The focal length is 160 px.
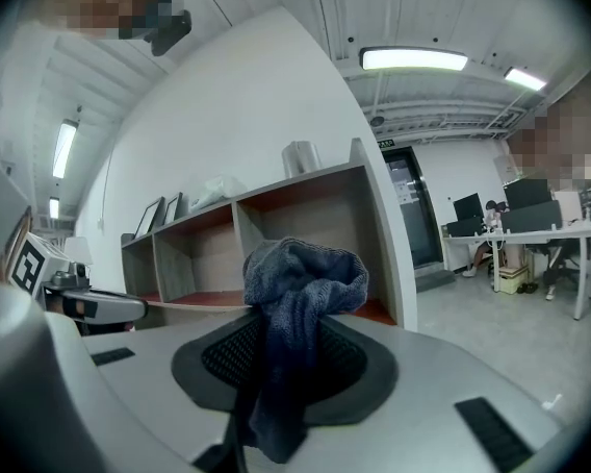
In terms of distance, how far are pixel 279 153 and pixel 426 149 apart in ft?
12.366

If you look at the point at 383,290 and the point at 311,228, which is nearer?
the point at 383,290

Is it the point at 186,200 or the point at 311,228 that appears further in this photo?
the point at 186,200

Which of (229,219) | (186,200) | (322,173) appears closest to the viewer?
(322,173)

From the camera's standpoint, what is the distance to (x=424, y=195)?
2556 mm

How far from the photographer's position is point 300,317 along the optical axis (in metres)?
0.090

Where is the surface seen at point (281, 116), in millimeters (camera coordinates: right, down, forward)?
(-43, -384, 425)

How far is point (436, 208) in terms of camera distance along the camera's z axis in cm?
242.9

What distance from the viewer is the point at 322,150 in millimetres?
389

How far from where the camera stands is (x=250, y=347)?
8.3cm

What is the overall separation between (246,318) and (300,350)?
40mm

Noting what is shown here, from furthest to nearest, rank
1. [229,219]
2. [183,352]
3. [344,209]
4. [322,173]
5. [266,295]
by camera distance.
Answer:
[229,219], [344,209], [322,173], [266,295], [183,352]

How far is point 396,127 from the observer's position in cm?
226.0

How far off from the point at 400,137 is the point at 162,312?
3817 millimetres

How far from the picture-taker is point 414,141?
2449 millimetres

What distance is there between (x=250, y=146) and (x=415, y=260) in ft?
10.953

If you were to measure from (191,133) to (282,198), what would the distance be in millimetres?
587

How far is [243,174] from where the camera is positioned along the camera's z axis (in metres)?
0.446

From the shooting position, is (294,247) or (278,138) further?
(278,138)

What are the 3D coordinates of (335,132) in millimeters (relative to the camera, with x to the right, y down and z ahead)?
(113, -287, 382)

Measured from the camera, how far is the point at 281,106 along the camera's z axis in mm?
427

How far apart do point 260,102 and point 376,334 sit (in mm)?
670

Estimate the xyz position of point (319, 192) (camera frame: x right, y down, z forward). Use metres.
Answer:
(0.055, -0.098, 0.340)
